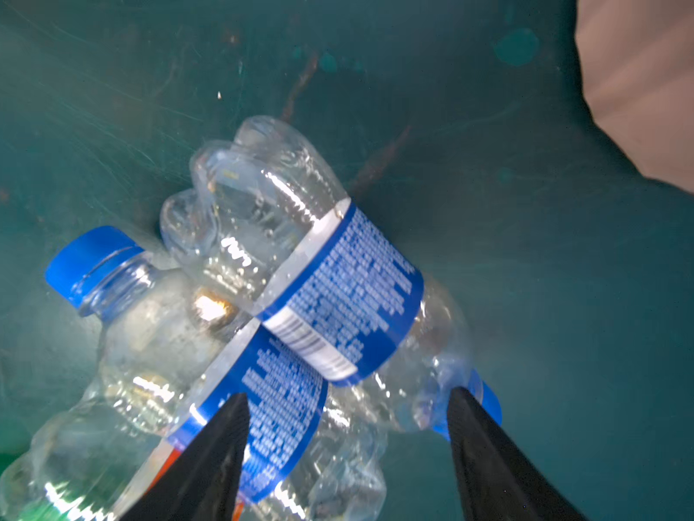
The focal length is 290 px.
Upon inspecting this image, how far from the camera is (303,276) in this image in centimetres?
9.1

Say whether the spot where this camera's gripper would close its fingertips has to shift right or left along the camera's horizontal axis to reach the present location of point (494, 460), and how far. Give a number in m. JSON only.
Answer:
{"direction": "right", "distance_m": 0.037}

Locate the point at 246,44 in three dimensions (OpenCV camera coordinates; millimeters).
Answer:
(-45, -91, 123)

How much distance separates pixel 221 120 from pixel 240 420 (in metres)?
0.12

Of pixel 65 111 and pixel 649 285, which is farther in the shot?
pixel 649 285

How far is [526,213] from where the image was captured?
5.87 inches

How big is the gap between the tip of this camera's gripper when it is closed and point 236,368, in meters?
0.04

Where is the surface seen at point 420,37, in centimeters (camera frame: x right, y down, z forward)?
(3.3, -9.3, 12.5)

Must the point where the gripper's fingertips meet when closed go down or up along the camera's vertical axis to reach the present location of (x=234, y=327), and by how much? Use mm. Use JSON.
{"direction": "up", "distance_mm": 21}

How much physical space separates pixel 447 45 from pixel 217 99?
4.22 inches

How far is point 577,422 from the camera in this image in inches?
7.28

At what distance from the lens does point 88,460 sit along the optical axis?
4.52 inches

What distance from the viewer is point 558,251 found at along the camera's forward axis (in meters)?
0.15

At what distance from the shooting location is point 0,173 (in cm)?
13.4

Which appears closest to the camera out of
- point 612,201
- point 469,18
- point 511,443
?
point 511,443

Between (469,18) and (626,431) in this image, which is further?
(626,431)

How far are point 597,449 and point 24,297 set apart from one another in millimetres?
337

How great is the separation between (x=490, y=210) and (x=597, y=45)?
71 millimetres

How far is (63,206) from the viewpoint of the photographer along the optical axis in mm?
140

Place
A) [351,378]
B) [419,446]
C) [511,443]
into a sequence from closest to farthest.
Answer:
[511,443] → [351,378] → [419,446]

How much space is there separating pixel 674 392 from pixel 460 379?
161 millimetres

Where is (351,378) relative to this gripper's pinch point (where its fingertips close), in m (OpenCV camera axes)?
(0.006, -0.006, 0.005)

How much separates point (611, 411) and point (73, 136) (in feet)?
1.05

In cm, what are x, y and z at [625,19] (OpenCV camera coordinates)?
(9.6, -7.8, 9.8)

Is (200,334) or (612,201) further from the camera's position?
(612,201)

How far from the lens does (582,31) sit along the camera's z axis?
11.8cm

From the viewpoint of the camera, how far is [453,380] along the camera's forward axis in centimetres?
11.5
